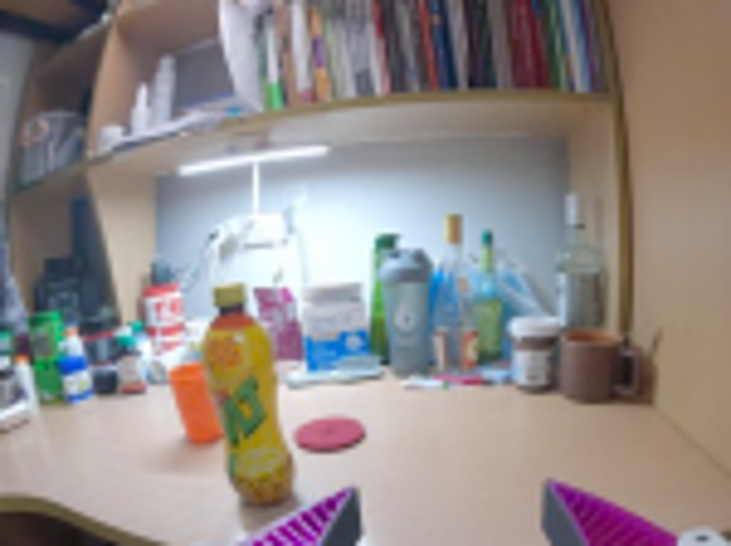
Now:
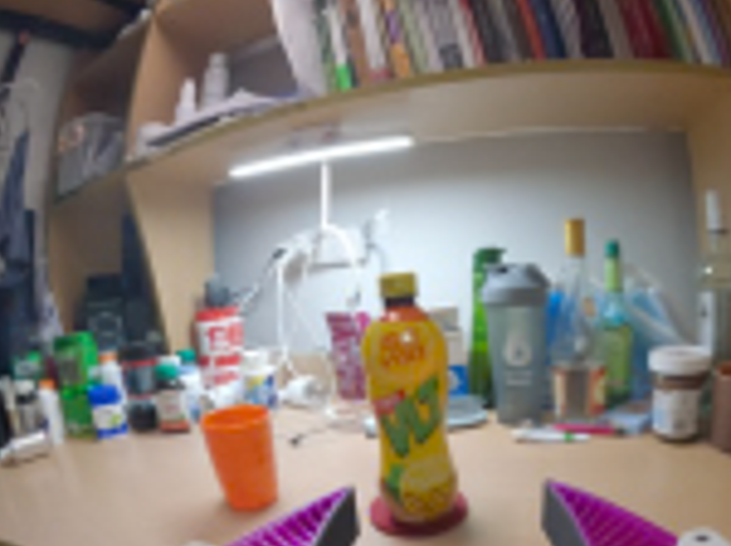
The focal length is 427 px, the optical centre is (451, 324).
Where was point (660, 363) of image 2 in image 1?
[518, 329]
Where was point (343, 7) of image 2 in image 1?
[280, 30]
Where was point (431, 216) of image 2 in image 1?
[342, 205]
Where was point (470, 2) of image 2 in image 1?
[384, 32]
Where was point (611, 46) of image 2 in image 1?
[496, 77]
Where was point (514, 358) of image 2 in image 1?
[403, 324]
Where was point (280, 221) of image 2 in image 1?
[214, 206]
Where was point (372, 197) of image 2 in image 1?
[294, 185]
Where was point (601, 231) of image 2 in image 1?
[480, 222]
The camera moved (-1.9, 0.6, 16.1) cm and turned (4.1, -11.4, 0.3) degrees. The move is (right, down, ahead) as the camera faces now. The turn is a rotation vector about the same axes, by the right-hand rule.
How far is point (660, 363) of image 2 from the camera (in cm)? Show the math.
Match in image 1: (518, 329)
Lens distortion: too large to triangulate
Depth by eye ≈ 46.5 cm
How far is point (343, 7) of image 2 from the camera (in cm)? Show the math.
Match in image 1: (280, 30)
Lens distortion: too large to triangulate
Depth by eye ≈ 49.6 cm
